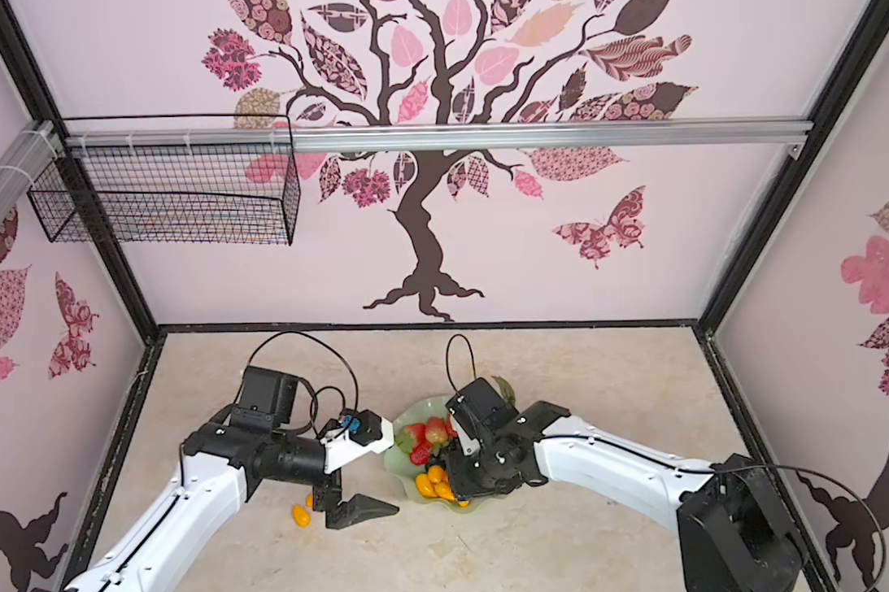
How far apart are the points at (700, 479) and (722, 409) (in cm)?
67.3
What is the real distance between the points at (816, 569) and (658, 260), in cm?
61.9
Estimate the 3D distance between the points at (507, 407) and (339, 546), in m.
0.383
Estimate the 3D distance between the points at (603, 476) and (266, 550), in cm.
56.3
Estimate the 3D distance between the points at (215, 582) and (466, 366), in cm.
59.7
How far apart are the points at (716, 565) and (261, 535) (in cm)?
67.4
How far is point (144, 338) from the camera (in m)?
1.245
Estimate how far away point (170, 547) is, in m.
0.485
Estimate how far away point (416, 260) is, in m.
1.167
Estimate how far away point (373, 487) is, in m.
0.997
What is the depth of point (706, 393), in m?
1.124
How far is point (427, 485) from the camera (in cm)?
95.0
